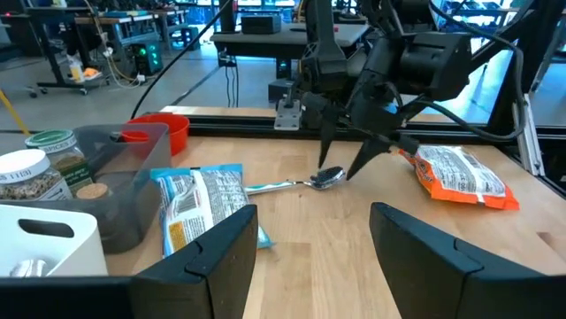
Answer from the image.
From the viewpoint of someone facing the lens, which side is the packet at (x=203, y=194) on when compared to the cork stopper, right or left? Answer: Left
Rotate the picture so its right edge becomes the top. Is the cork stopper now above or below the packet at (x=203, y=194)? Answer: Below
